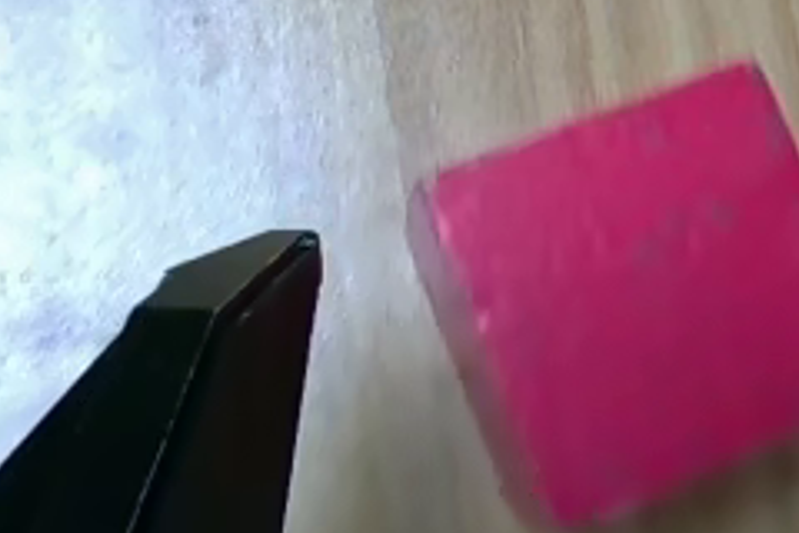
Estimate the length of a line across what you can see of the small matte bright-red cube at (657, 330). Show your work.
True size ≈ 4.0 cm
Edges: (573, 119), (717, 478)
Apparent size = √((717 - 573)² + (478 - 119)²) = 387 px
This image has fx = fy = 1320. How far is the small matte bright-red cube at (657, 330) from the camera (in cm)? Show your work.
Depth = focal length × true size / apparent size = 1320 × 4.0 / 387 = 13.6 cm
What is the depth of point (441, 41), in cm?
17.8
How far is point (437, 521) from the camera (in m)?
0.167
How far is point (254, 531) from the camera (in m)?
0.102
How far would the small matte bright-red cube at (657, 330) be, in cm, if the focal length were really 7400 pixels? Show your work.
Depth = focal length × true size / apparent size = 7400 × 4.0 / 387 = 76.5 cm
